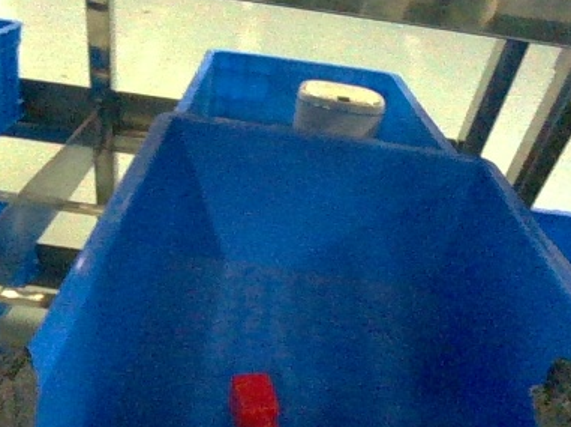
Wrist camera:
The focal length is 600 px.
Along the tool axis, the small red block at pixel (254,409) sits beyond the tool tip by 26.7 centimeters.
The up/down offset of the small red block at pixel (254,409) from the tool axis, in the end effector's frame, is 29.2 centimeters down.
